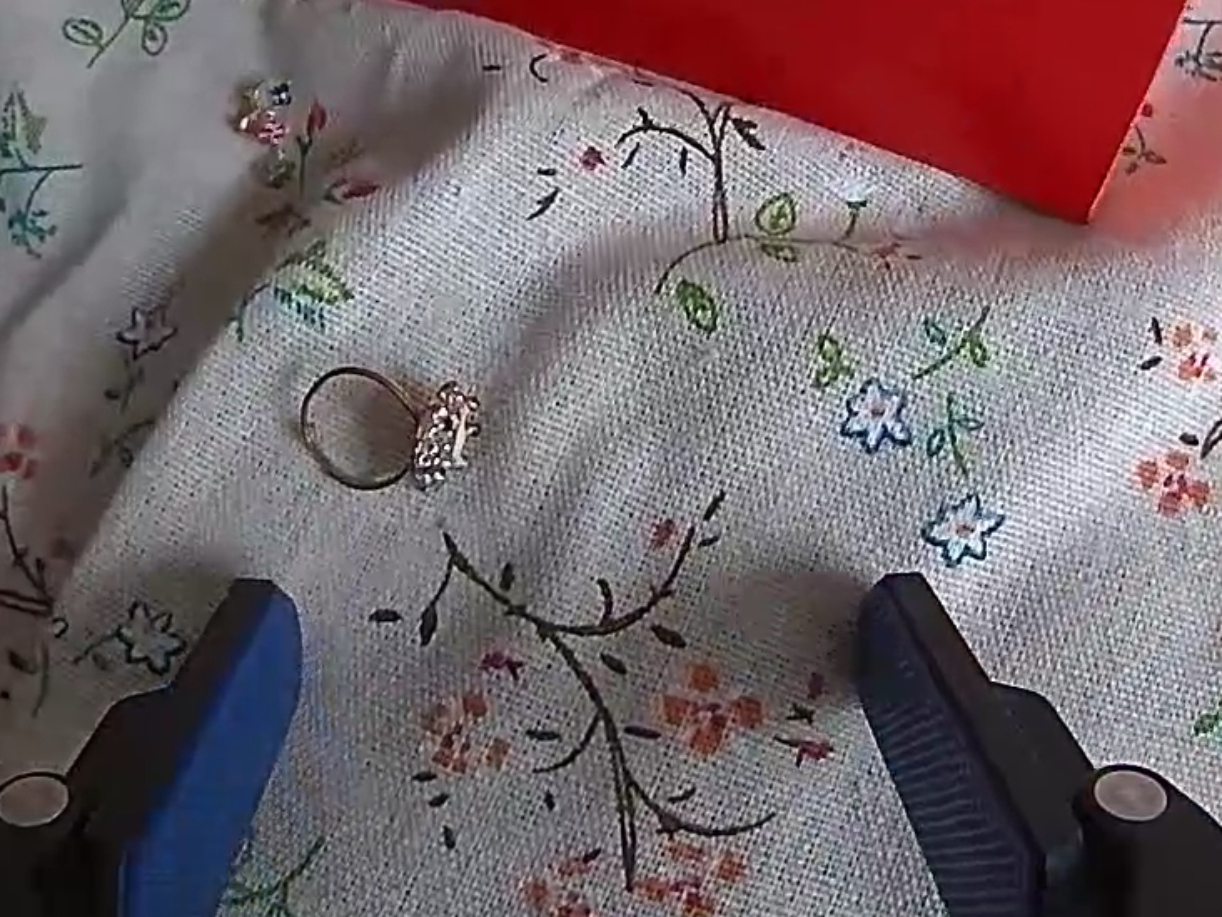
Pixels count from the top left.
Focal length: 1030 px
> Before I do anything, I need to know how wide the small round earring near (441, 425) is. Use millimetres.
14 mm
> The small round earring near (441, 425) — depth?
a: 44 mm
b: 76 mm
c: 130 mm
c
